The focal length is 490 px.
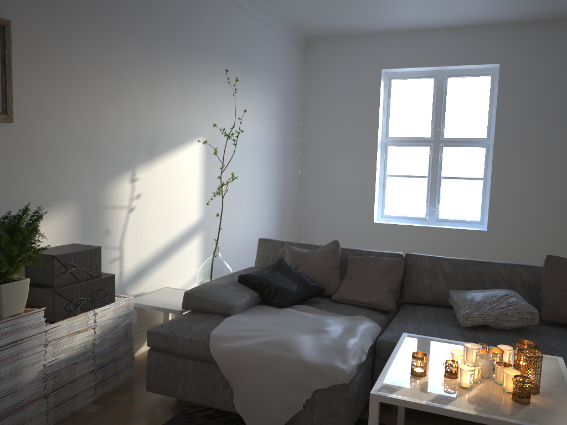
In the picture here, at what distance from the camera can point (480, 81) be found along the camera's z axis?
17.4 ft

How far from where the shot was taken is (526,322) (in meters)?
2.57

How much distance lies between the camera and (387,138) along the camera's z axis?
5702 mm

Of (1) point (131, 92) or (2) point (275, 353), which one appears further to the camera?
(1) point (131, 92)

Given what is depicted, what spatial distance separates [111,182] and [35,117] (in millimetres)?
634

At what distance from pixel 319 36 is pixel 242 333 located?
13.7ft

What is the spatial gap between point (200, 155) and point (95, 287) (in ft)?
5.26

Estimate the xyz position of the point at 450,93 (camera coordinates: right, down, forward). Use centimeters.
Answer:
(184, -140, 542)

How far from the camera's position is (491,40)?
4994 mm

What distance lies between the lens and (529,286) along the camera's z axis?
2.96 m

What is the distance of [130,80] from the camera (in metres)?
3.08

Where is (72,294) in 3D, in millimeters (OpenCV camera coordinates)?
(-1048, 368, 2441)

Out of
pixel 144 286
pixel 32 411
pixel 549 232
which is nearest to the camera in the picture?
pixel 32 411

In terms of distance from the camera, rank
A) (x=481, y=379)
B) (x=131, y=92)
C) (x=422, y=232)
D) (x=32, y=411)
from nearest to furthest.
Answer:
(x=481, y=379) < (x=32, y=411) < (x=131, y=92) < (x=422, y=232)

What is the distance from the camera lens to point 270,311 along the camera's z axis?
2.84 meters

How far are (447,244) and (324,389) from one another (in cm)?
357

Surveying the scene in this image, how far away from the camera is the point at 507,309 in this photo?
262cm

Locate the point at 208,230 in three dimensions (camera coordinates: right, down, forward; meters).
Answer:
(-0.62, 0.08, 4.08)

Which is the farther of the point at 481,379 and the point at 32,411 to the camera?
the point at 32,411

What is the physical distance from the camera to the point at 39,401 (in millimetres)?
2286

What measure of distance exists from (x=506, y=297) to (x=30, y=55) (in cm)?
279

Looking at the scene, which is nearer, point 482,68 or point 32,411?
point 32,411

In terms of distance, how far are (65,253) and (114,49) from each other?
50.6 inches
